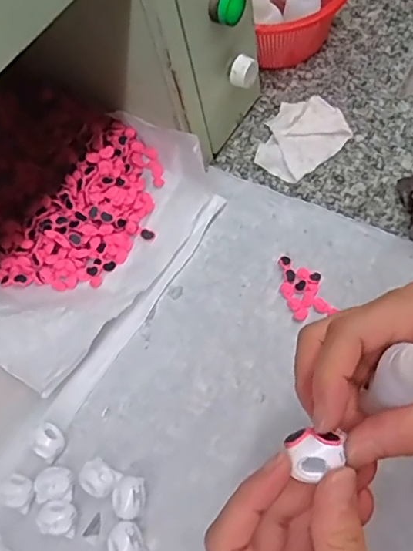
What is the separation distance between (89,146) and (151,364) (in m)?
0.20

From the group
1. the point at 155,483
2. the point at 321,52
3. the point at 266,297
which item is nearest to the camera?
the point at 155,483

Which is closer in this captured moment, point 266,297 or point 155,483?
point 155,483

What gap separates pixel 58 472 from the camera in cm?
39.2

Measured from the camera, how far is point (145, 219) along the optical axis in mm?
456

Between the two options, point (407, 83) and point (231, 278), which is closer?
point (231, 278)

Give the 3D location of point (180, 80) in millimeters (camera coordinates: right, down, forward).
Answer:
(-19, -142, 393)

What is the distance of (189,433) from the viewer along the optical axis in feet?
1.32

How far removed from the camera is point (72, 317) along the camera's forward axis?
1.373 feet

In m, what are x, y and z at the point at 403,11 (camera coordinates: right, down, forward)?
(0.207, -0.277, 0.551)

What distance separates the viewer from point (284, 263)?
0.44m

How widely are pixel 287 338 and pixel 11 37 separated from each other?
27.6 cm

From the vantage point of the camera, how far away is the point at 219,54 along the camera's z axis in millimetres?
429

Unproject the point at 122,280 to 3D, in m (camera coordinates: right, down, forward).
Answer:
(-0.066, 0.004, 0.440)

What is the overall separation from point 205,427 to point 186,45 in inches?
10.70

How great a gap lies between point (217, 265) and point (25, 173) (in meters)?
0.18

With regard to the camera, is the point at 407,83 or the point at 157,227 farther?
the point at 407,83

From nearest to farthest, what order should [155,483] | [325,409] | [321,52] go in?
[325,409] → [155,483] → [321,52]

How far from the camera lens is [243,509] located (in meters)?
0.23

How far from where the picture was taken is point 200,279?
45.6 centimetres

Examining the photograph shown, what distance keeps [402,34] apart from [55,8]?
40.3 centimetres

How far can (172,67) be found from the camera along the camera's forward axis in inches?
14.94

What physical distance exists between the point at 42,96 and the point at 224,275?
9.17 inches
